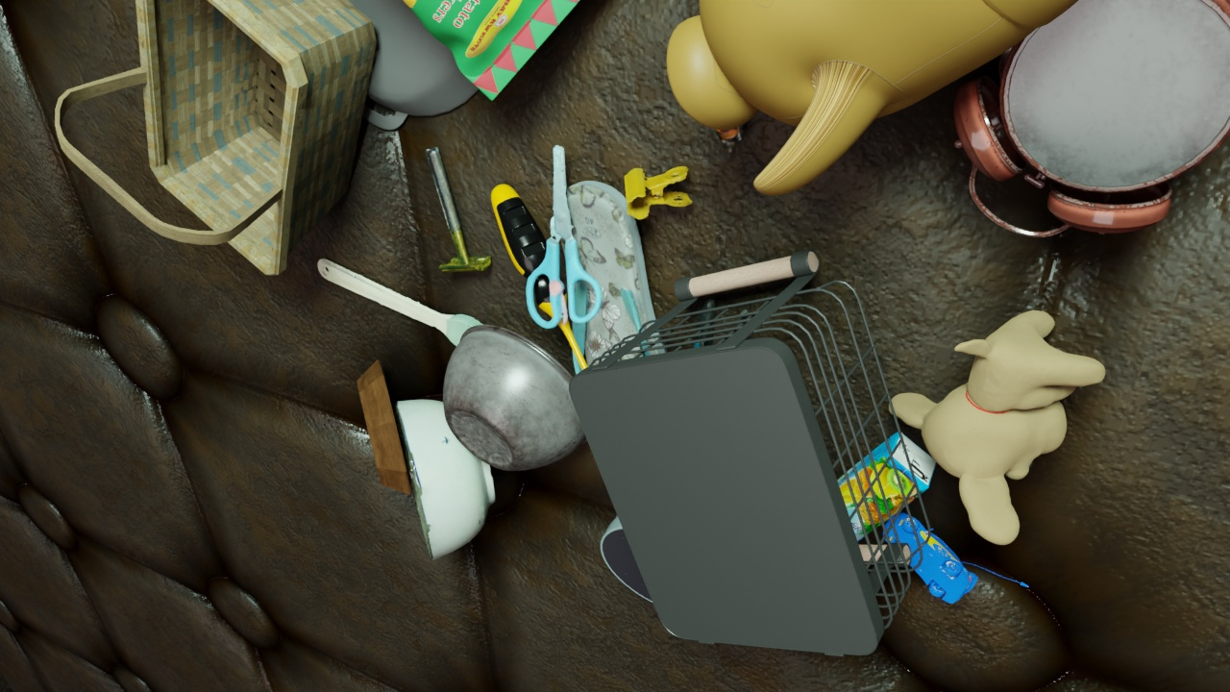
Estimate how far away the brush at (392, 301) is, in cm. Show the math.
Edge pixels: (317, 260), (481, 324)
Real size parallel to the image plane: about 16.4 cm
Size in the image = sqrt((481 - 317)^2 + (324 - 260)^2) = 176 px
Focal length: about 880 px
Distance = focal length * real size / size in the image = 880 * 16.4 / 176 = 82.0 cm
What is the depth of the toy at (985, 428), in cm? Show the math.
Edge pixels: (946, 472), (1091, 357)
Real size parallel to the image plane: about 11.5 cm
Size in the image = sqrt((1091 - 946)^2 + (472 - 357)^2) = 185 px
Distance = focal length * real size / size in the image = 880 * 11.5 / 185 = 54.7 cm
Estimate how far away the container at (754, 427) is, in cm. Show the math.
Edge pixels: (695, 276), (836, 655)
Real size parallel to the image plane: about 27.3 cm
Size in the image = sqrt((836 - 695)^2 + (655 - 276)^2) = 404 px
Distance = focal length * real size / size in the image = 880 * 27.3 / 404 = 59.5 cm
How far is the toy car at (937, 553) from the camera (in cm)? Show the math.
Edge pixels: (891, 519), (964, 595)
Real size parallel to the image plane: about 8.0 cm
Size in the image = sqrt((964 - 891)^2 + (595 - 519)^2) = 105 px
Distance = focal length * real size / size in the image = 880 * 8.0 / 105 = 67.0 cm
